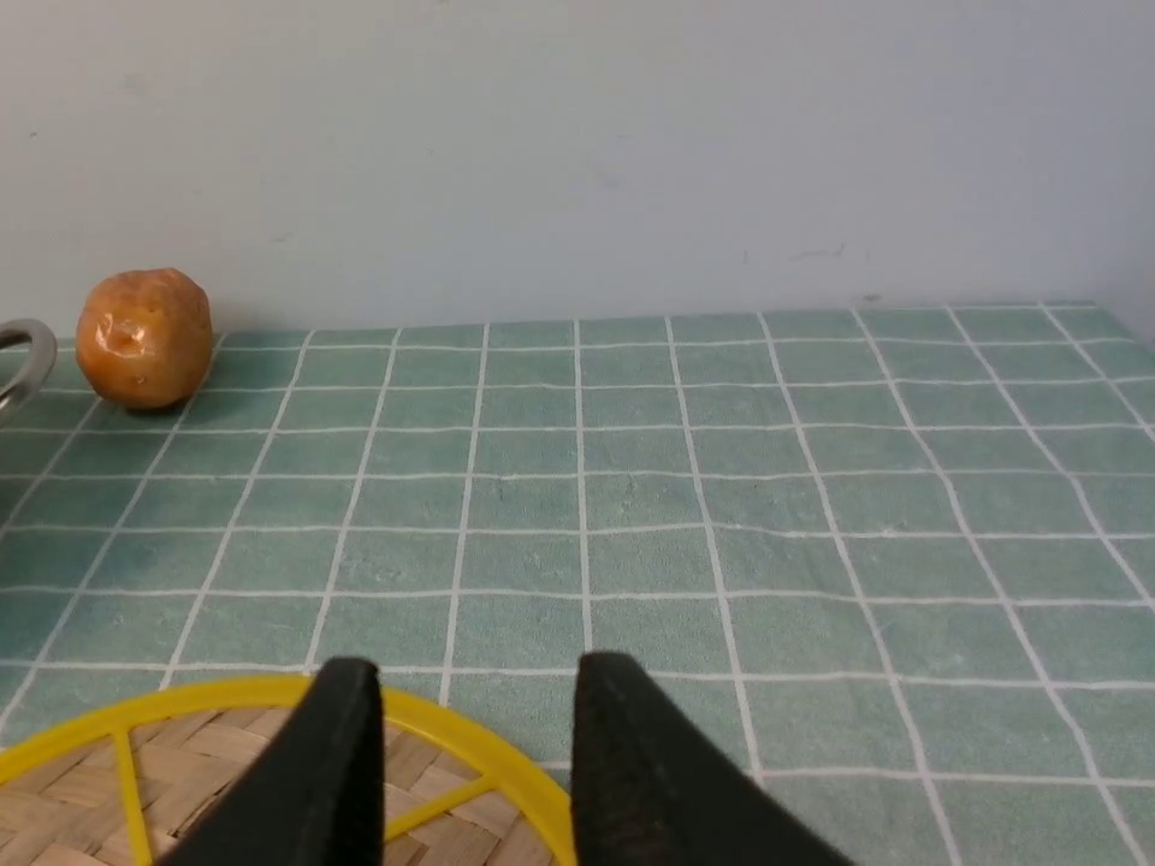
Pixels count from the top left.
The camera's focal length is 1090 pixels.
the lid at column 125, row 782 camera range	29.4 cm
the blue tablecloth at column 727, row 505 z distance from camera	40.2 cm
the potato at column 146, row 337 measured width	6.1 cm
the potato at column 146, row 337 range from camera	47.6 cm
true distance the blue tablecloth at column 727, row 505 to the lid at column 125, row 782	23.0 cm
